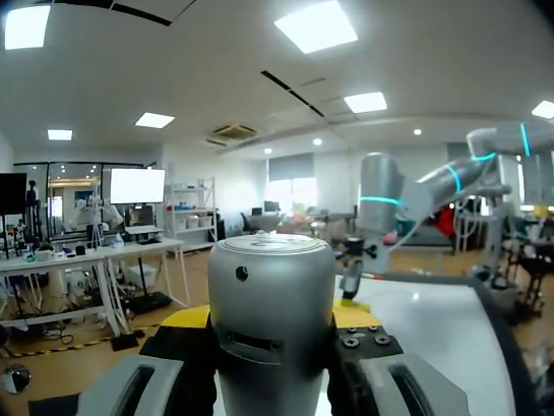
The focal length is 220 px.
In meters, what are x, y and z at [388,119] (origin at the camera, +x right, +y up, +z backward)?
(2.046, 1.638, -3.338)

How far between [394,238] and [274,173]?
16.706 ft

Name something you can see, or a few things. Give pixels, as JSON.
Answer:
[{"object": "probe", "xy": [271, 340]}]

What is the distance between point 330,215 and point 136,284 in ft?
14.576

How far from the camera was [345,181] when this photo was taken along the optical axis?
531.9 cm

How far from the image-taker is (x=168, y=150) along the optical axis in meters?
4.514

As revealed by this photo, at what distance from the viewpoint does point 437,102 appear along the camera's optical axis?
7.926 feet

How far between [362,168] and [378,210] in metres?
0.113

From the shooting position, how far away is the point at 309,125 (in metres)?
4.167

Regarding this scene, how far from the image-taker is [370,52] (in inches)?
67.17

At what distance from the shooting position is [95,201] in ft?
6.382

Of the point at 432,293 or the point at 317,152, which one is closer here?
the point at 432,293

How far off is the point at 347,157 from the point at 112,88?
205.14 inches

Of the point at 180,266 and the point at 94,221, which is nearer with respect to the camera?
the point at 94,221

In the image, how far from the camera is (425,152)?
420.7 cm

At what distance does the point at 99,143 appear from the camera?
354.6 centimetres

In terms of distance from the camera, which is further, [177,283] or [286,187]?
[286,187]

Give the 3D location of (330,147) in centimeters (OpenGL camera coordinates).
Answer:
(140.5, 157.3, -536.7)
